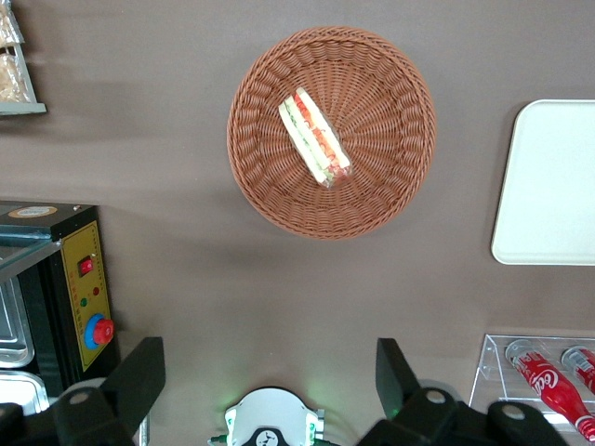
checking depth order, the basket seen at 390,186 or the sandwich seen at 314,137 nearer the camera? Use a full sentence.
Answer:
The basket seen at 390,186 and the sandwich seen at 314,137 differ in depth, and the closer of them is the sandwich.
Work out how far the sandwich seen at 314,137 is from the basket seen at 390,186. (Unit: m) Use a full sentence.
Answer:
The Euclidean distance from the sandwich seen at 314,137 to the basket seen at 390,186 measures 0.159 m.
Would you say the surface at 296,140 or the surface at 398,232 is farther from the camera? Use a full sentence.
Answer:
Depth comparison of the surface at 296,140 and the surface at 398,232: the farther is the surface at 398,232.
